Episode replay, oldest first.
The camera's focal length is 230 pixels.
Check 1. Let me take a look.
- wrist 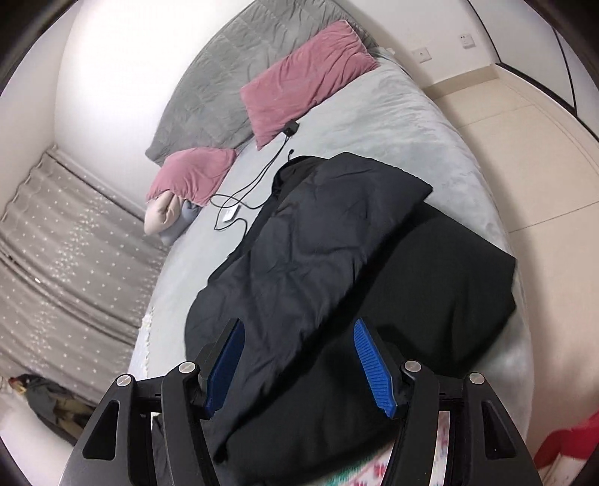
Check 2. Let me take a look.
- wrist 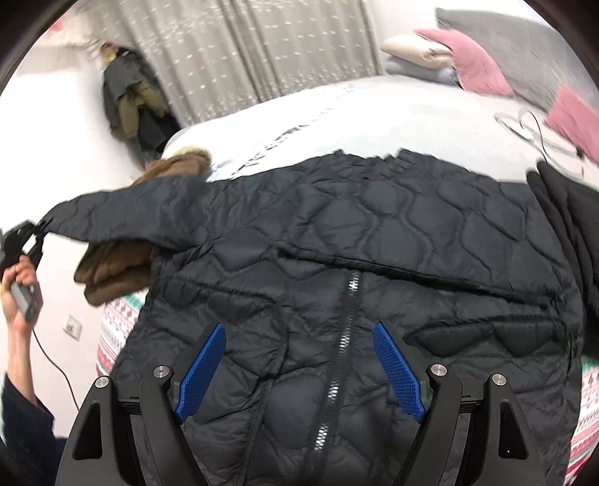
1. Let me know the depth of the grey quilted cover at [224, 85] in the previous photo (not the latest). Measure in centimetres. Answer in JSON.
{"value_cm": 97.5}
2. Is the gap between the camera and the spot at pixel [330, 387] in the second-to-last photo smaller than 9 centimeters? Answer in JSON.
{"value": false}
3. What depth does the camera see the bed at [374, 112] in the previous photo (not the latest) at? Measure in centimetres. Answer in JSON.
{"value_cm": 42.6}
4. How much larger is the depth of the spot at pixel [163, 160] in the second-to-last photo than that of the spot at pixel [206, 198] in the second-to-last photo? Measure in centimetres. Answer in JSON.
{"value_cm": 25.2}
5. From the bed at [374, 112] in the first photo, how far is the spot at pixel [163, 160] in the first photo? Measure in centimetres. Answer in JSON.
{"value_cm": 168.9}
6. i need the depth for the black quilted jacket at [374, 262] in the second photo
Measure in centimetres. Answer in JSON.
{"value_cm": 23.3}
